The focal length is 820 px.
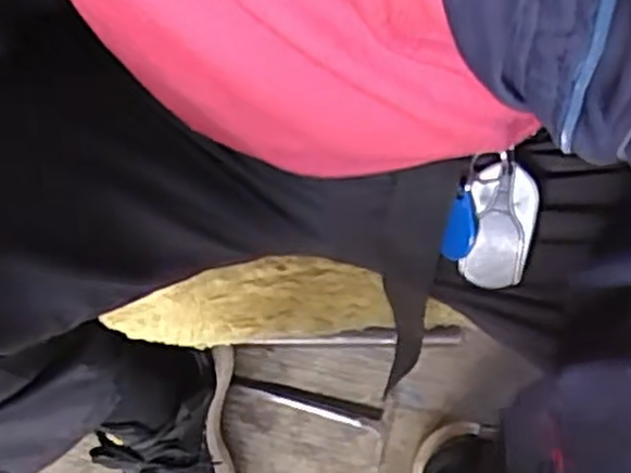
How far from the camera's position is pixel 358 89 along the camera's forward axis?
328 mm

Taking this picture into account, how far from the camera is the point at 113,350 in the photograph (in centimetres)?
59.3

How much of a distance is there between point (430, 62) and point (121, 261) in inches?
8.31

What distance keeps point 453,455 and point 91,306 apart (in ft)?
1.059

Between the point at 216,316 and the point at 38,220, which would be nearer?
the point at 38,220

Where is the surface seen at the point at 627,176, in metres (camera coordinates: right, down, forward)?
(0.149, -0.029, 0.390)

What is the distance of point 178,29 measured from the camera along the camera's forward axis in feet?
0.992

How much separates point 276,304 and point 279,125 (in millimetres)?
214

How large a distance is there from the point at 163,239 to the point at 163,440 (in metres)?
0.267

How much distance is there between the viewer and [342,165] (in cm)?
38.4

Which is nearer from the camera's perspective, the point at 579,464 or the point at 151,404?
the point at 579,464

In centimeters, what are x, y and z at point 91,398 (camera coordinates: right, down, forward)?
(-16.1, 11.7, 59.3)

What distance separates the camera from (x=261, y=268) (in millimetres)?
548

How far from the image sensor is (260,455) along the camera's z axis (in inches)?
29.51

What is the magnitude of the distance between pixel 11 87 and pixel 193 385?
0.351 m

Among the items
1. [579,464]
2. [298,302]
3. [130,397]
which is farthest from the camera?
[130,397]

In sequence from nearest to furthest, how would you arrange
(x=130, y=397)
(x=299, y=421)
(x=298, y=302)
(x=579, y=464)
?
(x=579, y=464) < (x=298, y=302) < (x=130, y=397) < (x=299, y=421)

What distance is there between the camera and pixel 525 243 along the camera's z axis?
16.12 inches

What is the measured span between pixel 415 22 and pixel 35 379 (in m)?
0.363

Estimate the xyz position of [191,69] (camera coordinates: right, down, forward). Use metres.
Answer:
(-0.049, -0.066, 0.325)

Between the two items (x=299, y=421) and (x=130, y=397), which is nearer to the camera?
(x=130, y=397)

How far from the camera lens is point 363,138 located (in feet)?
1.180

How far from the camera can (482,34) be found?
265 millimetres
